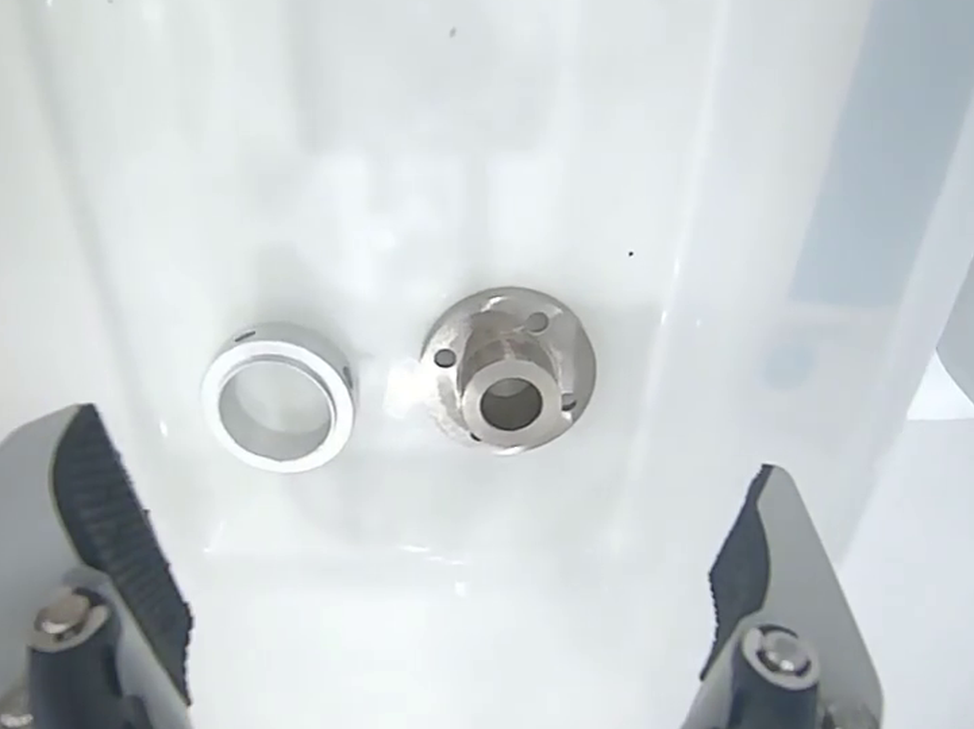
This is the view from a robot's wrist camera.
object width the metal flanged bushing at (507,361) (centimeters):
5.2
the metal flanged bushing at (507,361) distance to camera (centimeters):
18.4
